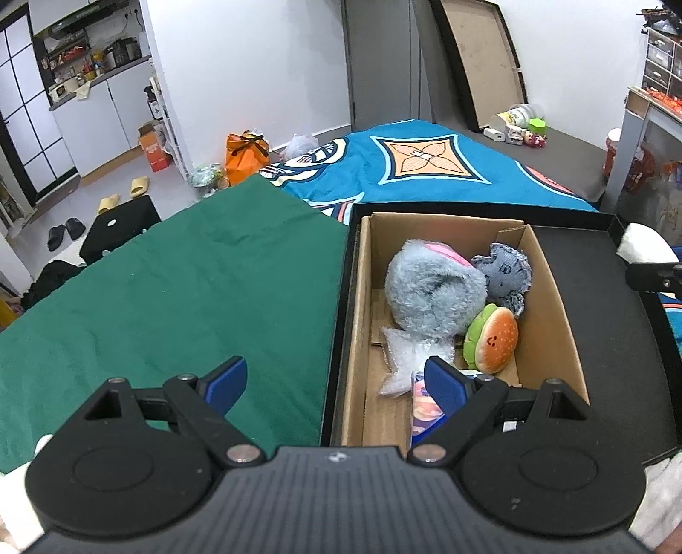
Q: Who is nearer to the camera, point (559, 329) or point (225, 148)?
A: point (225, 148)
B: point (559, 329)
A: B
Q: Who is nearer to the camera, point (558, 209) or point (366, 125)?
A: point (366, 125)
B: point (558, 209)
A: B
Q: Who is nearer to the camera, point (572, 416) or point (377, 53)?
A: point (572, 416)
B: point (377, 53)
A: A
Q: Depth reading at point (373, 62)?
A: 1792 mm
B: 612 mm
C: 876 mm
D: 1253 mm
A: D
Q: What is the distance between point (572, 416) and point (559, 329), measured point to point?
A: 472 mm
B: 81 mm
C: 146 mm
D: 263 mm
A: C
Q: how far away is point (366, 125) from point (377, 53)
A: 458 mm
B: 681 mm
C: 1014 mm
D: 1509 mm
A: A
